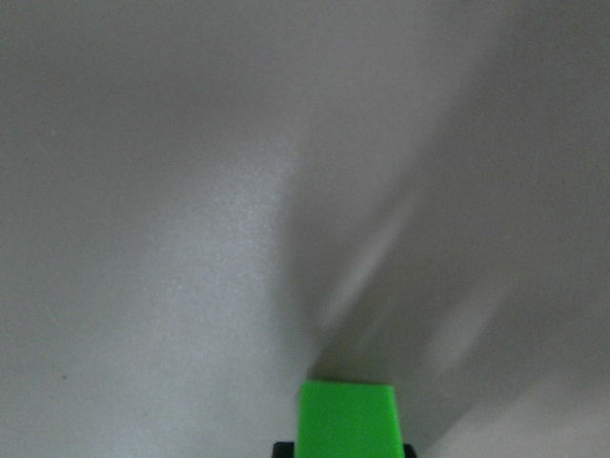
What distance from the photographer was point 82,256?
0.152 m

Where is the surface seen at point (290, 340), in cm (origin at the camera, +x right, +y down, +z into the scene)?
(-0.5, 3.9, 15.1)

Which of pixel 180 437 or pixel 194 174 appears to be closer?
pixel 194 174

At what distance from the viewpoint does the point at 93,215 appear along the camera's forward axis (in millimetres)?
144

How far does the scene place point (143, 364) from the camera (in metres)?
0.168

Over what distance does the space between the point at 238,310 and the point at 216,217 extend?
0.113 feet

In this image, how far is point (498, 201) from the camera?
12.0 cm

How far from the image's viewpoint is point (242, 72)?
11.8cm

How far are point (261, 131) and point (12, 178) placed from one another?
0.283 feet

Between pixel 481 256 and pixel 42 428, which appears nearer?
pixel 481 256

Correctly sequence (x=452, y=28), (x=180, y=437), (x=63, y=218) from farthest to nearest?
1. (x=180, y=437)
2. (x=63, y=218)
3. (x=452, y=28)

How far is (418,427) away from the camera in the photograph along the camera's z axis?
15.8 cm

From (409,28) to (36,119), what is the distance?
0.111 m

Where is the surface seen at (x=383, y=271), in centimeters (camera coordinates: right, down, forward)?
(2.4, 1.3, 13.5)

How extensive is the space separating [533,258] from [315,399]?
0.264ft

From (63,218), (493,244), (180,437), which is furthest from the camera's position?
(180,437)

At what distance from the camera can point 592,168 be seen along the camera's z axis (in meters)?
0.113

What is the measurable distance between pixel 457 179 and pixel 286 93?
0.052 metres

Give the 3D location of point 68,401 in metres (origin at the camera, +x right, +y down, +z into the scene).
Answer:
(-0.099, 0.073, 0.184)

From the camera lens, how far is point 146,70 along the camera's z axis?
122 mm

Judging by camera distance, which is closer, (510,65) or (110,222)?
(510,65)

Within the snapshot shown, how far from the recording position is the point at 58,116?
13.2 centimetres

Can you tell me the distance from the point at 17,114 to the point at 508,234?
0.149 meters
